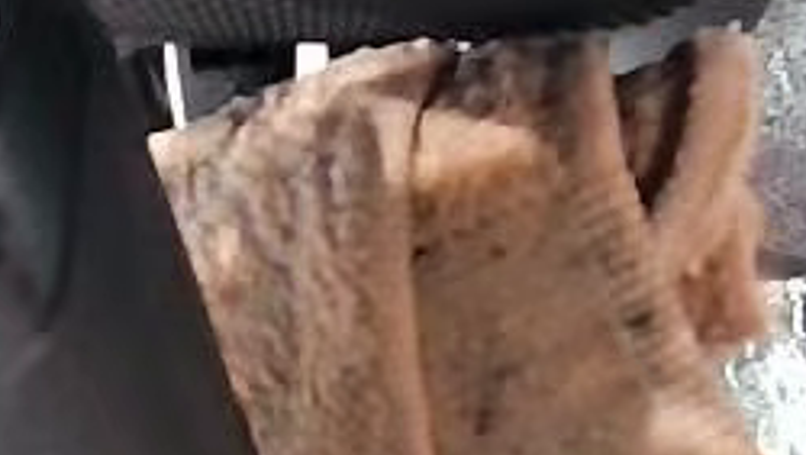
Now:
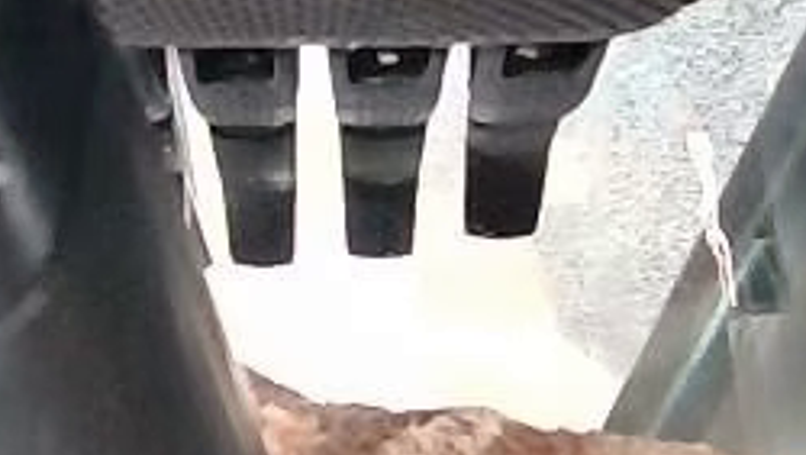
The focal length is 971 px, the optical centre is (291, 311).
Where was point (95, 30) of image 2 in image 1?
on the gripper
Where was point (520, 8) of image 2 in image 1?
on the gripper
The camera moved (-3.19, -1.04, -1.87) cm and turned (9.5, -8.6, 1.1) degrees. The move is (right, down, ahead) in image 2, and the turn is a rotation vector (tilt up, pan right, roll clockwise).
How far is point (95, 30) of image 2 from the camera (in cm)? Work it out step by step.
Same point in image 1: it moves with the camera, so can't triangulate
Depth by eye: about 6.6 cm
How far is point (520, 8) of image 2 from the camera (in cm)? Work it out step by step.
Same point in image 1: it moves with the camera, so can't triangulate
Depth by eye: about 7.9 cm
